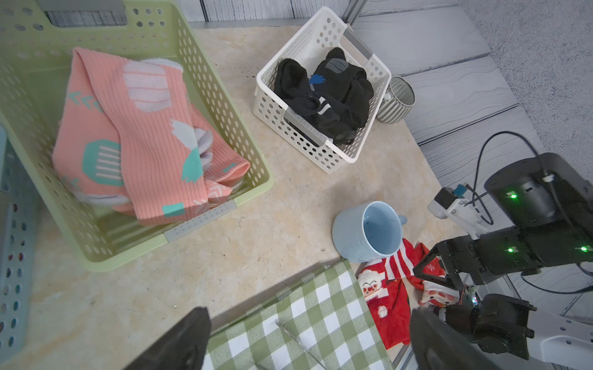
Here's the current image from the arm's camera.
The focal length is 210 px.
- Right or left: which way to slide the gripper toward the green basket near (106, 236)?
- left
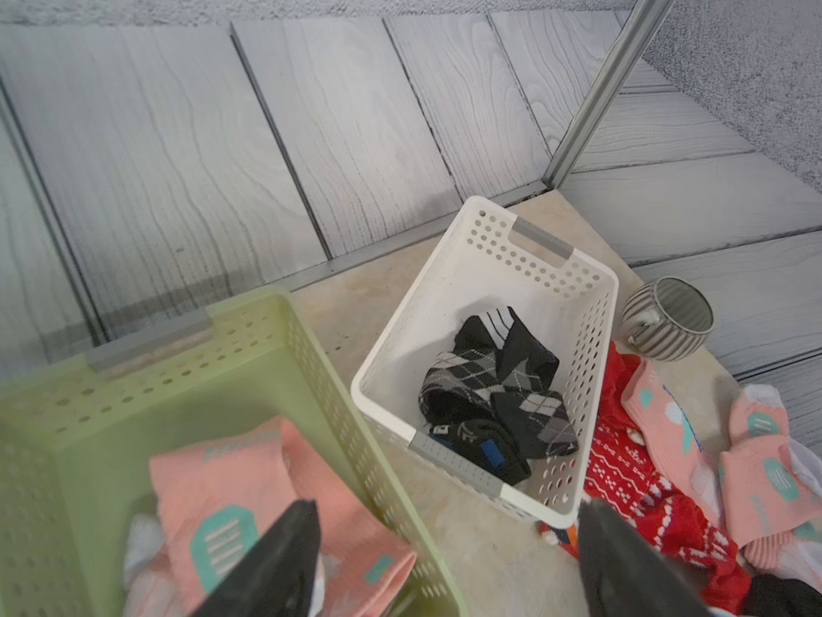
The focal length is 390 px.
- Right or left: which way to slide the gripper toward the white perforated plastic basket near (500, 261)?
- right
